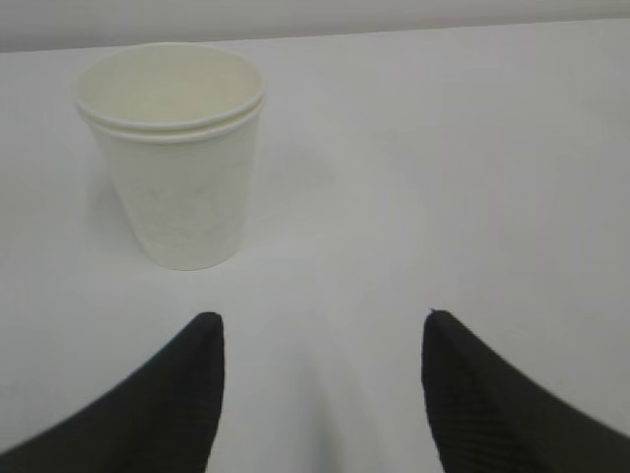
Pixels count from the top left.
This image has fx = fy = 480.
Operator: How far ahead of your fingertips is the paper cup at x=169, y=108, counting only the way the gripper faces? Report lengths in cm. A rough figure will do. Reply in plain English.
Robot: In the gripper's forward direction, the gap from the tips to the paper cup at x=169, y=108 measures 13 cm.
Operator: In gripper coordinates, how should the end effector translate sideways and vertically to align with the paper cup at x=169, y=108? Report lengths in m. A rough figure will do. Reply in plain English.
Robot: The sideways and vertical offset from the gripper's axis to the paper cup at x=169, y=108 is 0.07 m left and 0.04 m up.
